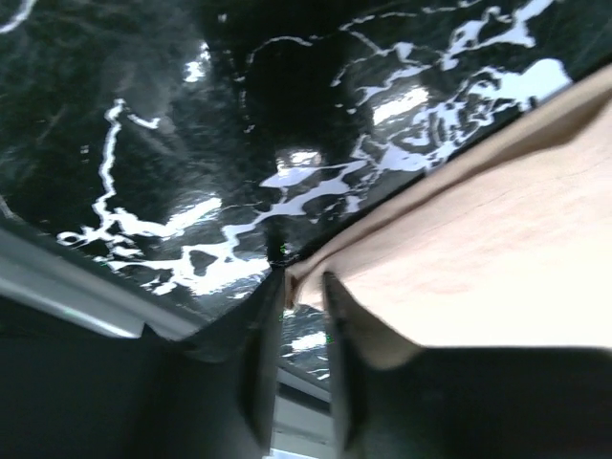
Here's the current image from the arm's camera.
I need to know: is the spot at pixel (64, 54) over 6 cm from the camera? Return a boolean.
True
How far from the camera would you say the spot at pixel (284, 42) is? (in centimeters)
7.8
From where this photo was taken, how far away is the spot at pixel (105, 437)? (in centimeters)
2.9
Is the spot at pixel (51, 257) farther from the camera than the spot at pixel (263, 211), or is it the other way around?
spot at pixel (51, 257)
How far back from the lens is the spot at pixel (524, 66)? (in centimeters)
8.4
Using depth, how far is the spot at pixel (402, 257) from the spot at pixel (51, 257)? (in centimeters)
14.4
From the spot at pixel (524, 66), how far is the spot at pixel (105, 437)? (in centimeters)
10.1
